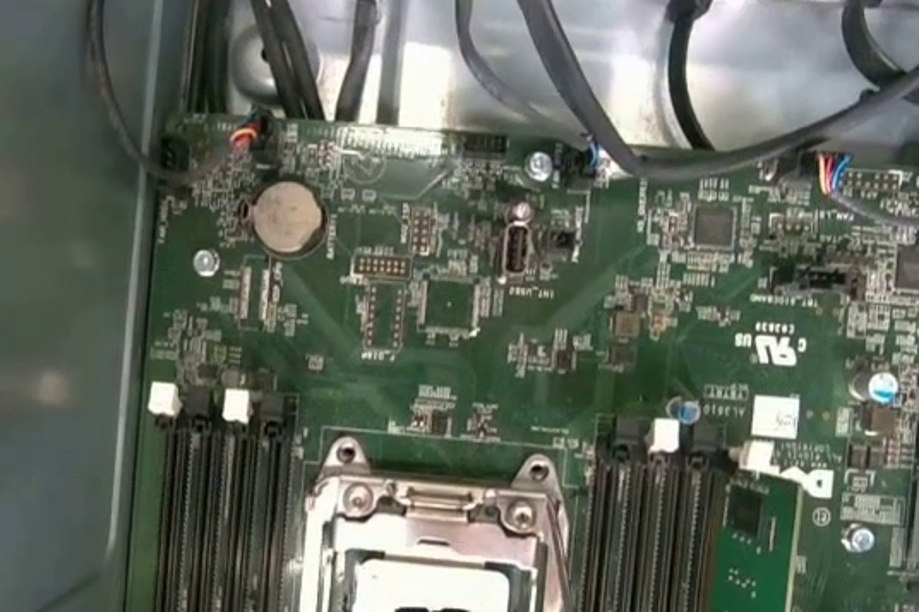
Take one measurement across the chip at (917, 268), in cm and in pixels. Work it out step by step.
True span ~ 1.3 cm
Edges: (917, 246), (917, 290)
Span in the image = 290 - 246 = 44 px
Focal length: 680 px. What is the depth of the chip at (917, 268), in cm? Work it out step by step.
Distance = focal length * true span / span in the image = 680 * 1.3 / 44 = 20.1 cm
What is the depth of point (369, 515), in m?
0.193
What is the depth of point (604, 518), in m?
0.194
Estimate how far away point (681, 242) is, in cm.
19.5
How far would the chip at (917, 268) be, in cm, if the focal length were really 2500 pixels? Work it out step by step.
Distance = focal length * true span / span in the image = 2500 * 1.3 / 44 = 73.9 cm
